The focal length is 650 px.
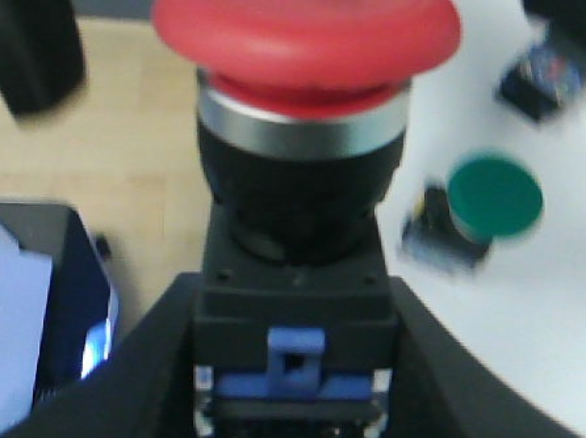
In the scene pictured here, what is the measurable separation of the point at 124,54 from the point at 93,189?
0.902 feet

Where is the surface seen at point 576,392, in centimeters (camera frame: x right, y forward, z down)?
(13.2, 31.3, 8.1)

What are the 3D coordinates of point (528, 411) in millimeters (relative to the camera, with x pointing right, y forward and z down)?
(27, 76, 22)

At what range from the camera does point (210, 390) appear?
94mm

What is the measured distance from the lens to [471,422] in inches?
2.83

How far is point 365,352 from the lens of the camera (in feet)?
0.310

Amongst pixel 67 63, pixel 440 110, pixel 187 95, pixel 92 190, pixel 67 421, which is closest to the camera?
pixel 67 421

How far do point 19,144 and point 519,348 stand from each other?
1009 mm

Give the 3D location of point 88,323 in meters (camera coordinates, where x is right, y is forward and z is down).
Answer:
(-0.278, 0.898, 0.141)

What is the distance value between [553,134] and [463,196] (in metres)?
0.134

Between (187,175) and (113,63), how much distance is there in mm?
262

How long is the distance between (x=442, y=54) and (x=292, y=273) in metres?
0.038

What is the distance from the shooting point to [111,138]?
1.146m

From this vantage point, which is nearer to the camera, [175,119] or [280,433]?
[280,433]

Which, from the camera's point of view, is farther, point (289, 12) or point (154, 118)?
point (154, 118)

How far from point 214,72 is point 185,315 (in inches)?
1.49

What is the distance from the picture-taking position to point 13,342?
0.734 m

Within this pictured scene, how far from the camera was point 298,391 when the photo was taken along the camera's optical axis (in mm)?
101

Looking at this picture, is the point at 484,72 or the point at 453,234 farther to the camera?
the point at 484,72

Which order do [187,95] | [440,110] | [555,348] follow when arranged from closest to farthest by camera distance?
1. [555,348]
2. [440,110]
3. [187,95]

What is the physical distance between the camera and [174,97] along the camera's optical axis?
118.8 cm

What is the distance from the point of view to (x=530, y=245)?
334 millimetres

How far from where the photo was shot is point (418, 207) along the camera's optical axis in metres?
0.293
